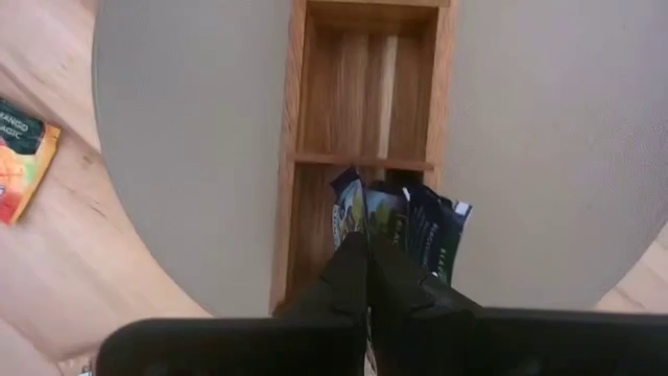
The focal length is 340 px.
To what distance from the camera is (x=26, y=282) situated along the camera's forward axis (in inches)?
9.23

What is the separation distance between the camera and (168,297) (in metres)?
0.228

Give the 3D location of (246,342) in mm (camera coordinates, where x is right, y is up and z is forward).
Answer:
(-9, -16, 35)

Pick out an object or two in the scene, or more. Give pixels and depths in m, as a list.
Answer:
- brown three-compartment wooden tray (365, 73): 0.200 m

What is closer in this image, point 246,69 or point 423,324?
point 423,324

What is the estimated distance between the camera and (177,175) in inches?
8.72

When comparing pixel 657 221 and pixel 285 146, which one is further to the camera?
pixel 657 221

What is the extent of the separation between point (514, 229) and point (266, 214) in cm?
15.6

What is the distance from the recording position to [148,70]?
0.218 meters

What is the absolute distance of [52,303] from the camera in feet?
0.768

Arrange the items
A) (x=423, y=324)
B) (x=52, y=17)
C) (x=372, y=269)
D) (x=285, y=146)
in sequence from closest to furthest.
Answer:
1. (x=423, y=324)
2. (x=372, y=269)
3. (x=285, y=146)
4. (x=52, y=17)

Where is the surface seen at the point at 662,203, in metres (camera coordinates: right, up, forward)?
(0.200, -0.008, 0.202)

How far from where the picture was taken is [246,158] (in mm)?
218

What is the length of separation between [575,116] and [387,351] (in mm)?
202

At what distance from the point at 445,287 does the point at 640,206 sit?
213mm

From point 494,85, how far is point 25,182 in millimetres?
311

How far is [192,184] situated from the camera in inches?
8.71

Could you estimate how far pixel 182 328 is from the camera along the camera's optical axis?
34 mm
